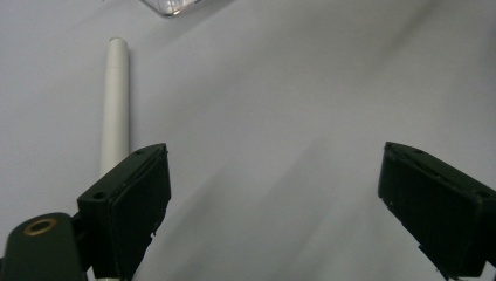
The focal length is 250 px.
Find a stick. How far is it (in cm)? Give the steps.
Pixel: (114, 105)
Edge pixels: (103, 106), (128, 107)
Apparent span = √((128 − 103)² + (107 − 106)²) = 25 px
Actual span ≈ 1.3 cm
Depth = focal length × actual span ÷ apparent span = 250 × 1.3 ÷ 25 = 13.0 cm
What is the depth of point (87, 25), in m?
0.186
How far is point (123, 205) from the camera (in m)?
0.063
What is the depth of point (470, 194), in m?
0.059
